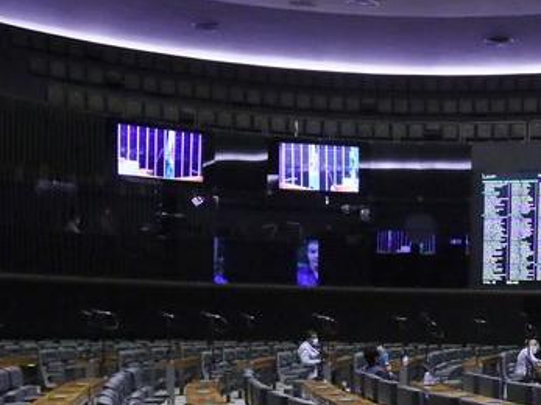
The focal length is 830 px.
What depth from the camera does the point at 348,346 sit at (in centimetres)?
1582

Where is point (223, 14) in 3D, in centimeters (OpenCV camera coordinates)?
(-88, -413, 1944)

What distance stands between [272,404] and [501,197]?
11.9 meters

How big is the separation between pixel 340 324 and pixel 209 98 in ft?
18.8

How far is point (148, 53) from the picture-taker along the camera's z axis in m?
18.9

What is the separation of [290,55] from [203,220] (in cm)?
538

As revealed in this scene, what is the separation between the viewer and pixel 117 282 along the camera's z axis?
1681cm

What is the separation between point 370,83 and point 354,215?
11.2ft

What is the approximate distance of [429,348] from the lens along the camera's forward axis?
16.5 metres

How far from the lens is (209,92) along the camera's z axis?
1901cm

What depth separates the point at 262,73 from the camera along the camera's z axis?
19.4 m

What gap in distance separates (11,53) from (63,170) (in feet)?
8.96

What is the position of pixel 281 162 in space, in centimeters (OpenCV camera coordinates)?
(34, -81, 1790)

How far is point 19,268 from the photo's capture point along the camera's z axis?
631 inches

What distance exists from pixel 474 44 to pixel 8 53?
33.0 ft

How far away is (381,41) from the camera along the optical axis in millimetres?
20069

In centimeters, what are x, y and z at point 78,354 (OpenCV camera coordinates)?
(-280, 234, 1311)

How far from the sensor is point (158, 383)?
498 inches
